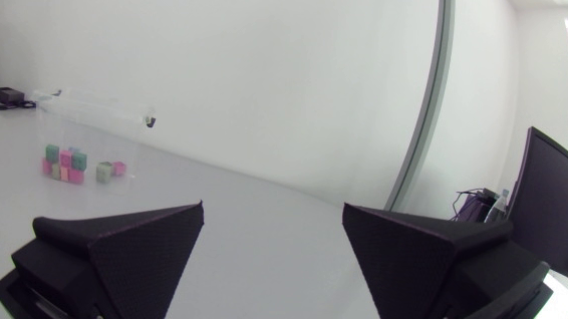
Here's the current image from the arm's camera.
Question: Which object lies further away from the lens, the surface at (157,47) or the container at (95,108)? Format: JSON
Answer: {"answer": "surface at (157,47)"}

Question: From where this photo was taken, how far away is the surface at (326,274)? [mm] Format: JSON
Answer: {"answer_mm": 388}

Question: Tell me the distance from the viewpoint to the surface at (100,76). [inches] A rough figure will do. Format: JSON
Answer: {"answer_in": 24}

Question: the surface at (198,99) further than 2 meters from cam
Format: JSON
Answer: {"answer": false}

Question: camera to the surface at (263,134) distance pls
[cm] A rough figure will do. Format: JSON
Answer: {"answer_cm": 78}

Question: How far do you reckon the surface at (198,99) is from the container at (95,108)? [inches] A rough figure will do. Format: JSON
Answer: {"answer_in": 17}

